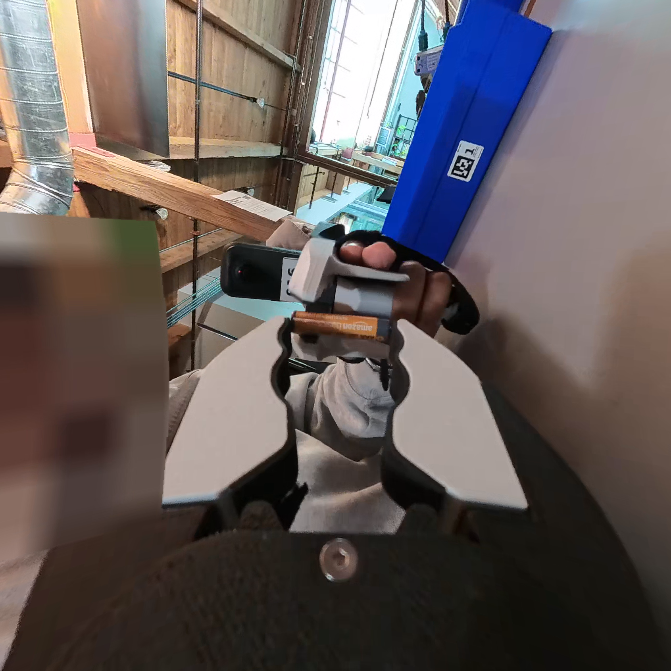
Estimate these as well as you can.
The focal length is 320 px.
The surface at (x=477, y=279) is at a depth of 292 mm.
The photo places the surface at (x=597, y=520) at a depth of 59 mm.
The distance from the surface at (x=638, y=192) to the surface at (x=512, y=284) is 90 mm.
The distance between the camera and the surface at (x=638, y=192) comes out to 127 mm.
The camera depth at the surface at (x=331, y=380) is 428 mm.
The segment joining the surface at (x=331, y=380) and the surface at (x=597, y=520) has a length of 374 mm.
